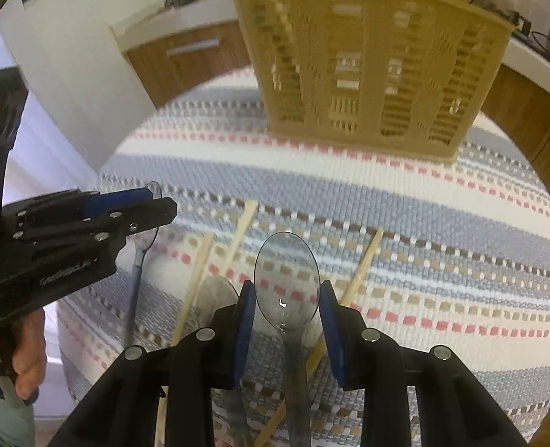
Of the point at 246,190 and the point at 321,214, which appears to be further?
the point at 246,190

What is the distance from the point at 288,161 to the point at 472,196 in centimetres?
17.3

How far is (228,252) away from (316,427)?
142 mm

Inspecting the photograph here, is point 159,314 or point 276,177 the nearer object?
point 159,314

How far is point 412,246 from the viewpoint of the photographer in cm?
15.8

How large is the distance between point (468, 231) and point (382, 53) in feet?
0.497

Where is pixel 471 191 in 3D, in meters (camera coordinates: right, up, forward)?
(0.177, 0.031, 0.166)

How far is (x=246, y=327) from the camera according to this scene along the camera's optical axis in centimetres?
9.2

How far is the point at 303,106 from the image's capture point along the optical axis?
0.181 metres

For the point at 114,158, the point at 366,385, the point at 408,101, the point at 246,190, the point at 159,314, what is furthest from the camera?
the point at 114,158

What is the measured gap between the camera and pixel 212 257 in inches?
7.16

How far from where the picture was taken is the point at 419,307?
138mm

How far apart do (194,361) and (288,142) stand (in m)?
0.200

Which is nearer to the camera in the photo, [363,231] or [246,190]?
[363,231]

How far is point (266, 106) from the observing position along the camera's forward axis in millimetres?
194

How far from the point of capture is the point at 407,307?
0.140m

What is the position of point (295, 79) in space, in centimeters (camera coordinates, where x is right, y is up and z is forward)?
(1.4, 10.8, 16.0)

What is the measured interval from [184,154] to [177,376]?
229 mm

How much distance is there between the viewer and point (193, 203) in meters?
0.209

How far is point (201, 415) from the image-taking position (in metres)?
0.046

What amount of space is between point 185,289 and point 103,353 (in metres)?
0.111

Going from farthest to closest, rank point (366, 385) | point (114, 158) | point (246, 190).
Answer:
1. point (114, 158)
2. point (246, 190)
3. point (366, 385)

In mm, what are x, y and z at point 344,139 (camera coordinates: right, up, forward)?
(61, 75, 199)
